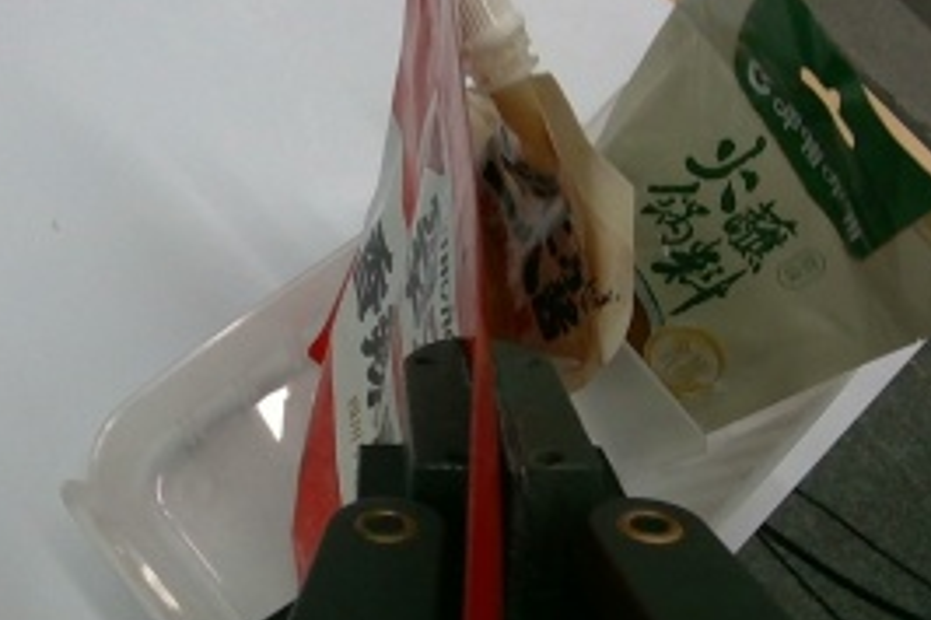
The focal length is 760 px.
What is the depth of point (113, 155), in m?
0.32
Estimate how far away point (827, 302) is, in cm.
23.6
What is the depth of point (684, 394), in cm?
27.7
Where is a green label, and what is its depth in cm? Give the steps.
Pixel: (873, 187)
Opposite edges: (747, 20), (901, 228)
Apparent span = sqrt((901 - 747)^2 + (228 - 20)^2) = 259 px
Real span: about 7.1 cm
Depth = focal length * real span / apparent span = 760 * 7.1 / 259 = 20.8 cm
